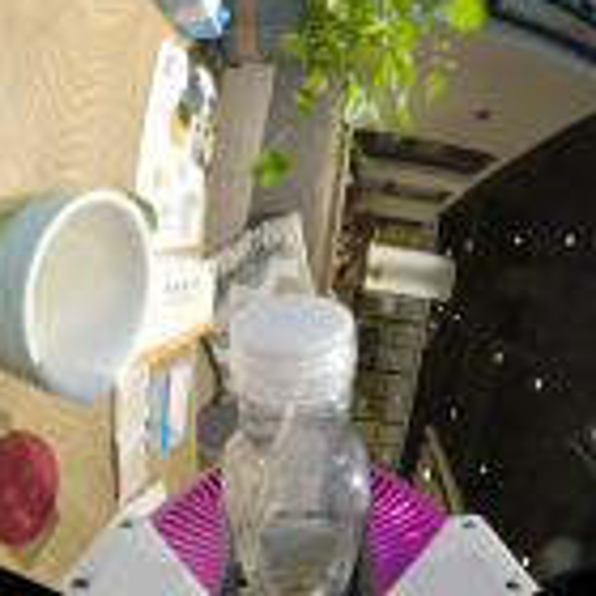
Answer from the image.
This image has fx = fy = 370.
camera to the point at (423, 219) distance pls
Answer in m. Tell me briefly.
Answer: Roughly 5.84 metres.
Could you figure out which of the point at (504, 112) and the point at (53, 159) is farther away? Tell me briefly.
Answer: The point at (504, 112) sits farther back.
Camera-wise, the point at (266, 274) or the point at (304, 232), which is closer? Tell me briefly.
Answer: Going with the point at (266, 274).
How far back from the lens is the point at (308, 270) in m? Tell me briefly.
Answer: Roughly 1.35 metres.
